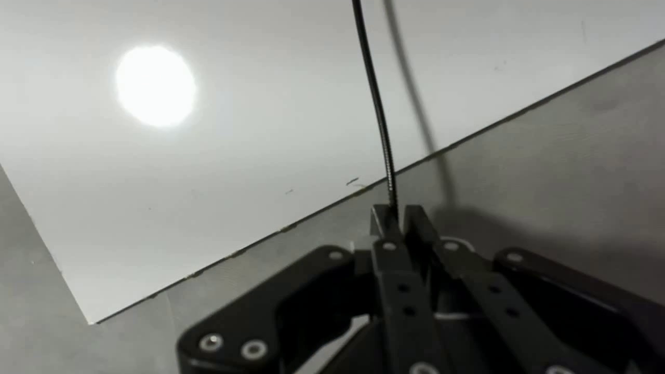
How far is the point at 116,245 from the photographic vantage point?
0.244 m

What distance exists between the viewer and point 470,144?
19.9cm

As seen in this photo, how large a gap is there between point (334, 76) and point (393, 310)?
5.76 inches

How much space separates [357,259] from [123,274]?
0.188 metres

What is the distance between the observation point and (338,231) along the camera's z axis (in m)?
0.219

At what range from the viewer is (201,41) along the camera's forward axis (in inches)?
8.49

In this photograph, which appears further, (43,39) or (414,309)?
(43,39)

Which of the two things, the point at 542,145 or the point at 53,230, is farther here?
the point at 53,230

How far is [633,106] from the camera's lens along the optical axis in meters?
0.183

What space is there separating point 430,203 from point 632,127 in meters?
0.102

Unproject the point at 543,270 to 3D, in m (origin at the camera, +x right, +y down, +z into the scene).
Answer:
(0.062, 0.024, 0.113)

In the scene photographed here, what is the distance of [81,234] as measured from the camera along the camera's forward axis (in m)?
0.248

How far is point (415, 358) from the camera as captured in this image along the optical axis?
7.2 centimetres

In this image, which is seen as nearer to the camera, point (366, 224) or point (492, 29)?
point (492, 29)

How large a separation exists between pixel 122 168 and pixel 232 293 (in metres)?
0.103

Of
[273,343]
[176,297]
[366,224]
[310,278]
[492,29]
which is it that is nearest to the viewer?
[273,343]

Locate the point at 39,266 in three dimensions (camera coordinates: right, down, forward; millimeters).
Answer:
(-200, 53, 260)

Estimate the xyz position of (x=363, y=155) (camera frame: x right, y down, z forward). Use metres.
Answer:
(0.017, -0.018, 0.207)

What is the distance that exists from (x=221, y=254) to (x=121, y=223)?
2.72 inches

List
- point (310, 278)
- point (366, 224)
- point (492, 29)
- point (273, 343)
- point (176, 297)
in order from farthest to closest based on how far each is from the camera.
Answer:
point (176, 297) → point (366, 224) → point (492, 29) → point (310, 278) → point (273, 343)

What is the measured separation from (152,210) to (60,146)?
0.074 m

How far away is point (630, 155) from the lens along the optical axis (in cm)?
18.6

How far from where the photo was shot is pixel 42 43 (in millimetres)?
234
